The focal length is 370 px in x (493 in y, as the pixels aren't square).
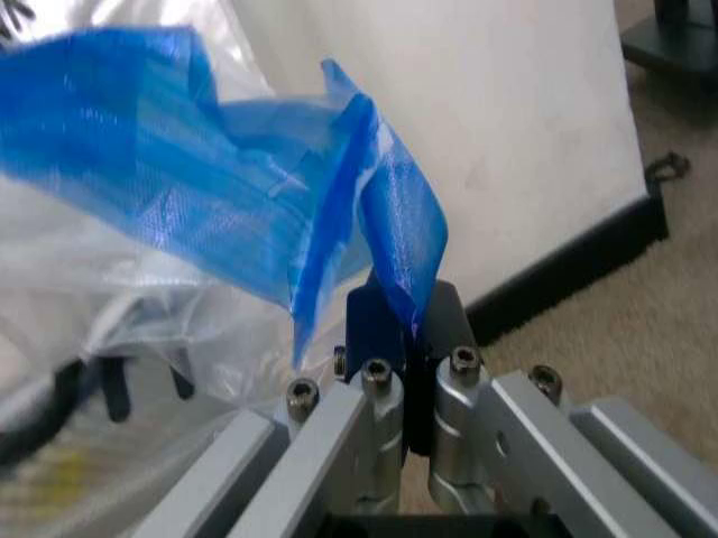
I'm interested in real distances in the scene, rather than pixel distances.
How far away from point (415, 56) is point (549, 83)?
0.14m

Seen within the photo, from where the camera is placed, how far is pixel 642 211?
402 millimetres

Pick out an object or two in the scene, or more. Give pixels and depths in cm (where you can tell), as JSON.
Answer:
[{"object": "wall", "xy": [506, 133], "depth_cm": 37.9}, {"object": "garbage bag", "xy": [226, 235]}]

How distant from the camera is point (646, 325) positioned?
345 millimetres

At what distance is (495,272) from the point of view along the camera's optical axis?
0.41 m

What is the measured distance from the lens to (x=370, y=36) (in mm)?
353

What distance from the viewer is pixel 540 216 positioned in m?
0.40

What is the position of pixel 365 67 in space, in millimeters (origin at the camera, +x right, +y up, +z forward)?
(9, 152, 359)

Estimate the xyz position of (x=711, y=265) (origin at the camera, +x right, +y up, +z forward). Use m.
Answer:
(0.352, 0.006, 0.356)

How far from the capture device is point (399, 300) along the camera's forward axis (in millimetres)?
109

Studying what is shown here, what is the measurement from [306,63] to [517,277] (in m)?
0.29

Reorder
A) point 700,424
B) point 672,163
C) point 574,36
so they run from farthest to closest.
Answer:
1. point 672,163
2. point 574,36
3. point 700,424

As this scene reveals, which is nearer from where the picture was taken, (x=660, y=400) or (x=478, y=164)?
(x=660, y=400)

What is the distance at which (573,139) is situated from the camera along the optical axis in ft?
1.25

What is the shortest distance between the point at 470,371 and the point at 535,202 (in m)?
0.36

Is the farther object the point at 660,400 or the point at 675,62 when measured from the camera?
the point at 675,62

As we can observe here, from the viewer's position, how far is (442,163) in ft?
1.26

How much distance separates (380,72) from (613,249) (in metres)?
0.30
